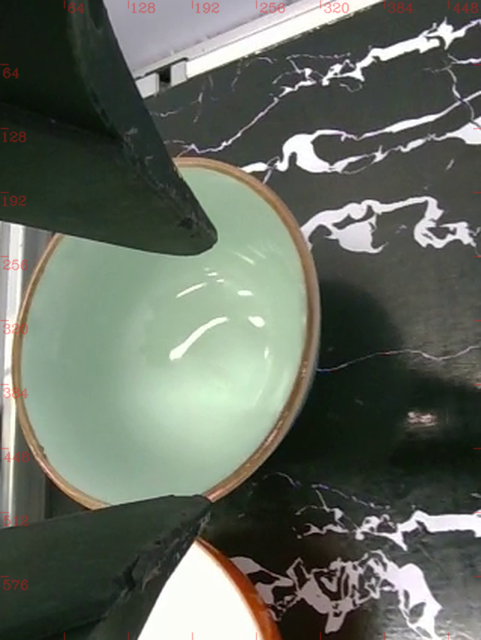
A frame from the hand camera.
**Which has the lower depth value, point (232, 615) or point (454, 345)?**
point (232, 615)

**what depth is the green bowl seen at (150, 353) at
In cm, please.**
23.3 cm

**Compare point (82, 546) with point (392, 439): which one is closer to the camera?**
point (82, 546)

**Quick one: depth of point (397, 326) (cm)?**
22.0 cm

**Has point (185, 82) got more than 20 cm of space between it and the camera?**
yes

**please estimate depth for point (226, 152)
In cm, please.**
28.2 cm

